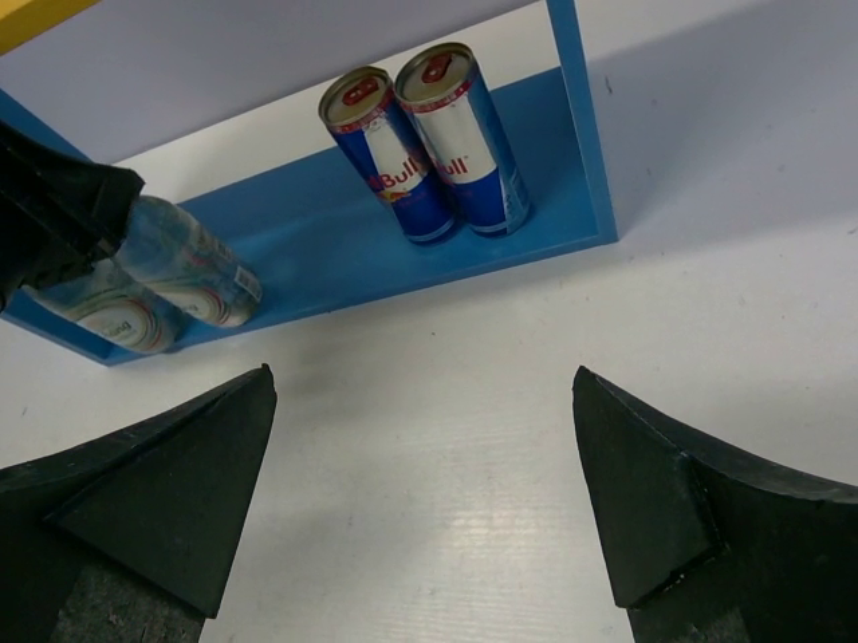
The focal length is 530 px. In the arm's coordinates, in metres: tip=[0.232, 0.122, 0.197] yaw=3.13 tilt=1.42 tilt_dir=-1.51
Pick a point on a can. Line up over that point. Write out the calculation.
Can: at (443, 90)
Where the gripper would land: (566, 509)
Offset right in the picture ≈ -0.017 m
Offset up in the picture ≈ 0.202 m
Picture right, in the arm's axes = (cos(yaw), sin(yaw)) = (cos(3.13), sin(3.13)) = (-1.000, 0.012)
Picture up, in the arm's axes = (-sin(yaw), cos(yaw)) = (-0.012, -1.000)
Move = offset right × picture right + offset up × picture up = -0.017 × (-1.000, 0.012) + 0.202 × (-0.012, -1.000) = (0.015, -0.202) m
Target = tip + move = (0.232, 0.122) + (0.015, -0.202) = (0.247, -0.080) m
Distance to move = √(0.015² + (-0.202)²) = 0.203 m
Lined up before the move (within 0.02 m)? 0.203 ≥ 0.02, so no
